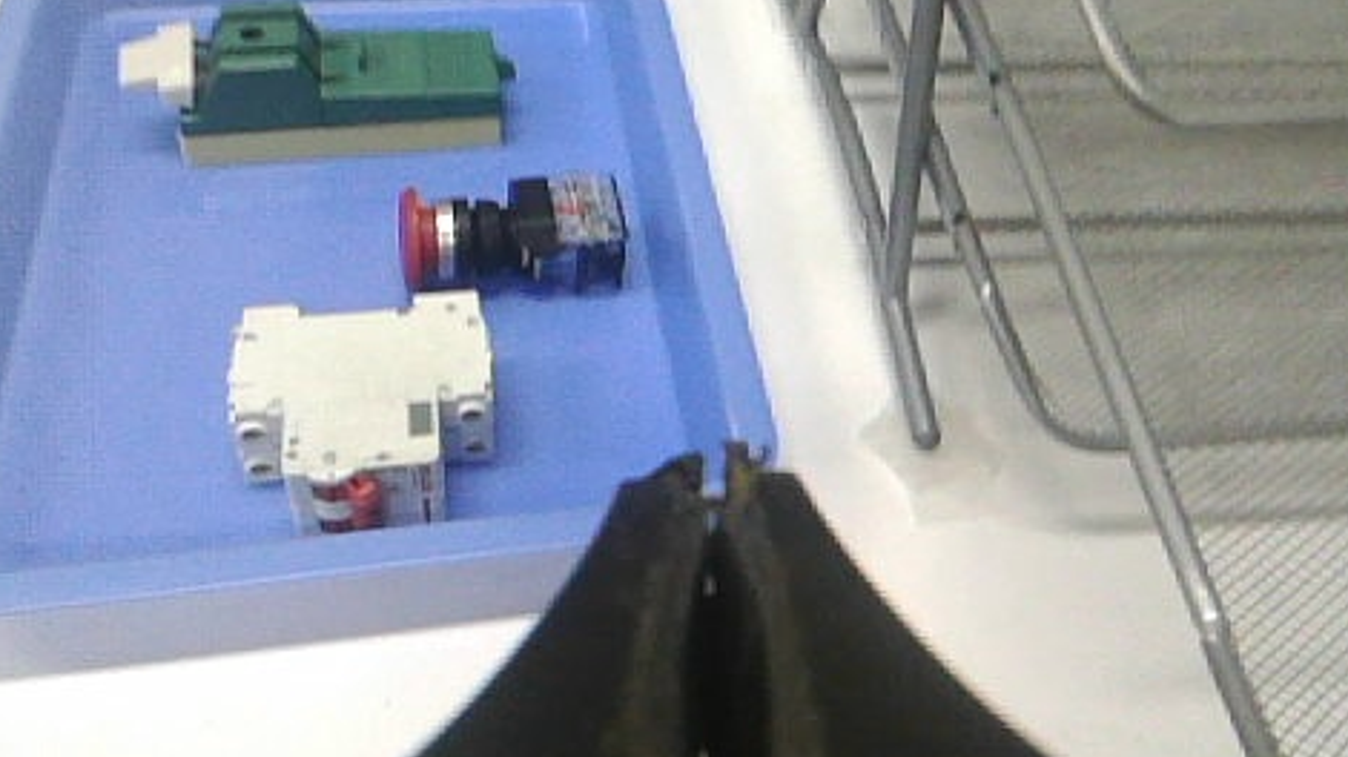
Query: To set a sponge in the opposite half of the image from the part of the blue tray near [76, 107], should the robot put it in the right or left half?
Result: Right
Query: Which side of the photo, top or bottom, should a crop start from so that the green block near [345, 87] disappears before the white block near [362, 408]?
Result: Top
